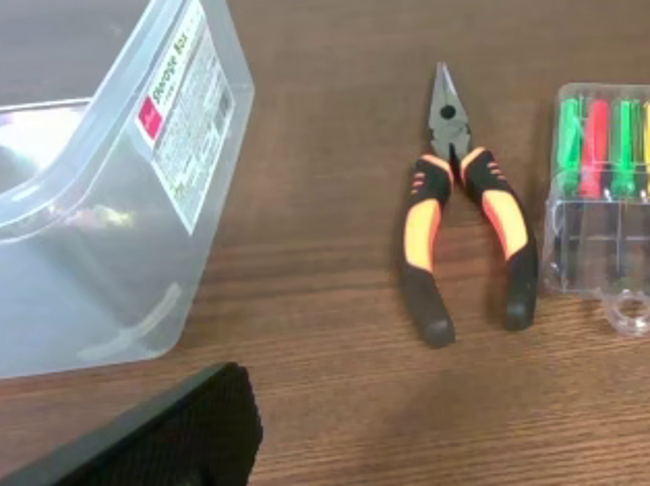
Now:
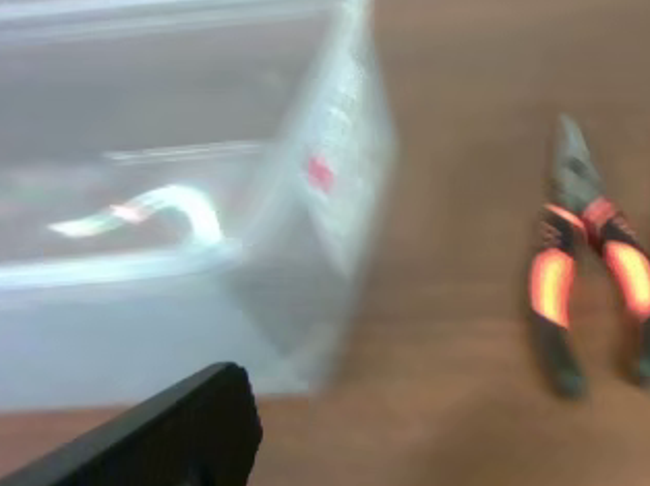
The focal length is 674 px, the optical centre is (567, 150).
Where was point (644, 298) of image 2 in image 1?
[516, 242]
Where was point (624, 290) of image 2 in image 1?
[498, 236]
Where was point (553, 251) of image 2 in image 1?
[426, 200]
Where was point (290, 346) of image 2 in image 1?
[131, 312]
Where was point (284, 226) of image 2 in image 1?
[115, 178]
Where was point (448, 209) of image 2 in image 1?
[313, 161]
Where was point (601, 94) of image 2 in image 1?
[477, 40]
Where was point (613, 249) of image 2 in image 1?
[488, 195]
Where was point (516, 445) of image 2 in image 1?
[385, 396]
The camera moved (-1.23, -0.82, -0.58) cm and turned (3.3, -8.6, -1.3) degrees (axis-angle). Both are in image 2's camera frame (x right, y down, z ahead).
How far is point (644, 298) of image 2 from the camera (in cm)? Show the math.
In image 1: (516, 242)
Lens distortion: small
Corrected for the turn = (516, 242) rotated by (-3.3, 8.6, 1.3) degrees = (615, 282)
Disparity in x = 615 - 644 = -29 px
Pixels from centre = 615 - 567 = 48 px
Depth = (focal length × move right - pixels from centre × move ahead) / disparity = (674 × (-1.23) - 48 × (-0.58)) / (-29) = (-829.02 - (-27.84)) / (-29) = -801.18 / (-29) = 27.6 cm
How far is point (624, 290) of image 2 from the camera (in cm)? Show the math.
In image 1: (498, 236)
Lens distortion: small
Corrected for the turn = (498, 236) rotated by (-3.3, 8.6, 1.3) degrees = (597, 275)
Disparity in x = 597 - 624 = -27 px
Pixels from centre = 597 - 567 = 30 px
Depth = (focal length × move right - pixels from centre × move ahead) / disparity = (674 × (-1.23) - 30 × (-0.58)) / (-27) = (-829.02 - (-17.4)) / (-27) = -811.62 / (-27) = 30.1 cm
